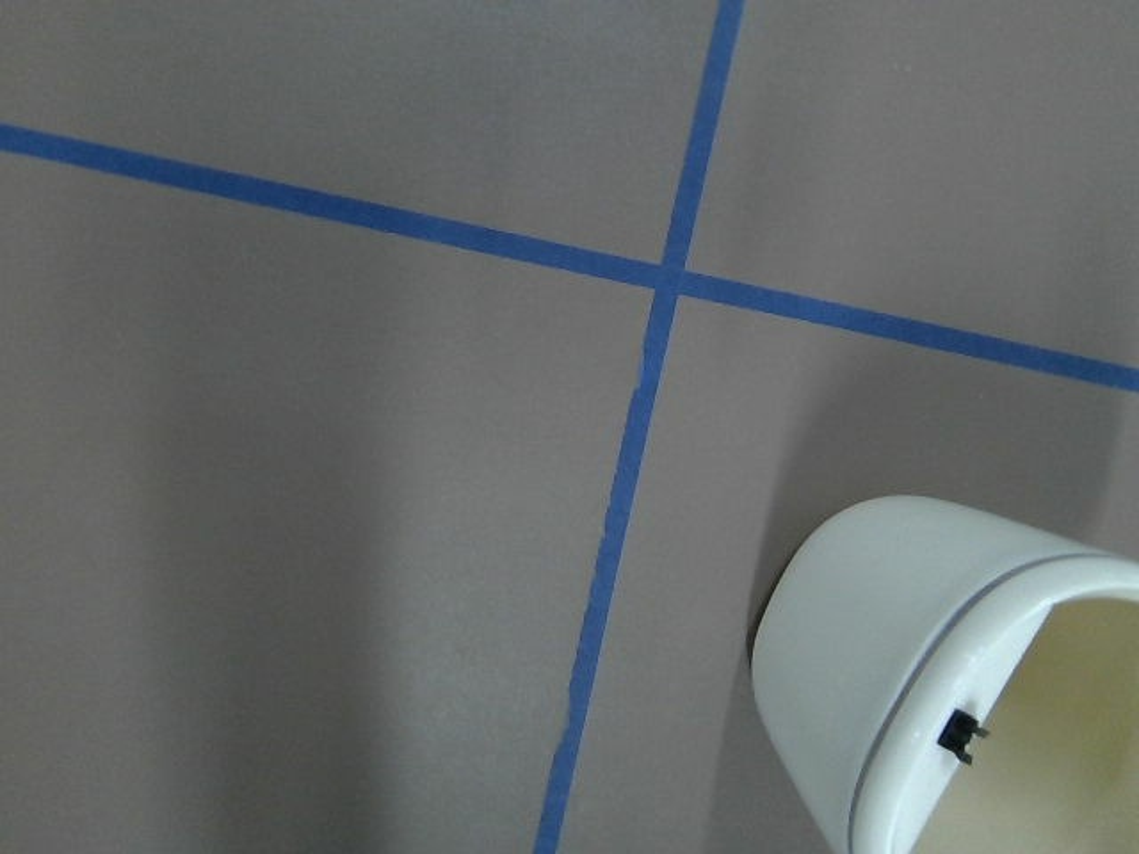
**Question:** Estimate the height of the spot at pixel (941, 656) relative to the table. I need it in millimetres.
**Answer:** 127

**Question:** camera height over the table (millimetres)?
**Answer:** 338

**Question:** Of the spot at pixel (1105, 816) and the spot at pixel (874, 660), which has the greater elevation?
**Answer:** spot at pixel (874, 660)

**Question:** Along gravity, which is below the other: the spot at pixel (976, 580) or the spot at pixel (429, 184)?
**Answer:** spot at pixel (429, 184)

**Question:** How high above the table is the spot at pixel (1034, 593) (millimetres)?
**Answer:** 134

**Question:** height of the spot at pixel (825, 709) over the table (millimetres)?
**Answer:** 91

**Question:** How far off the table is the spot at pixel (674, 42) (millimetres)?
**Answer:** 0

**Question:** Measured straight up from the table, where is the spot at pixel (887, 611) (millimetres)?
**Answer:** 95

